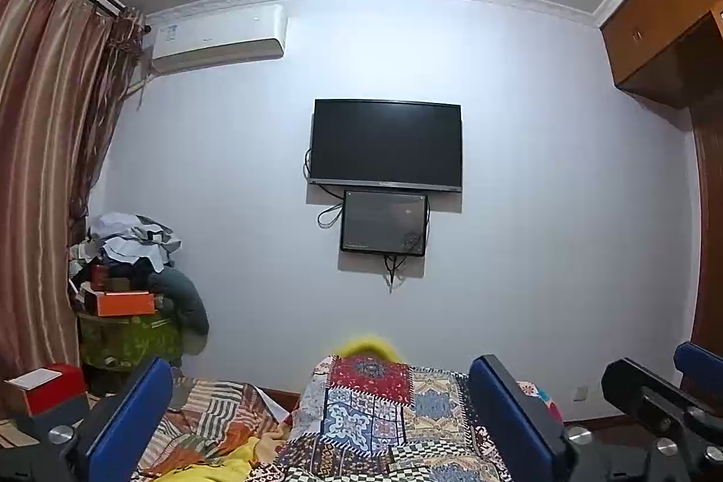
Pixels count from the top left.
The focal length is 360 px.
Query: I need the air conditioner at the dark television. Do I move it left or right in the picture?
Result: Right.
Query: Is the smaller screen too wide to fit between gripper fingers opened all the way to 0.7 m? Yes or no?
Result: No.
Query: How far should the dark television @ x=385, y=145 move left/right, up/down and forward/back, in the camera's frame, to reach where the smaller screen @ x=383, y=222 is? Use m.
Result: Left by 0.02 m, down by 0.37 m and back by 0.00 m.
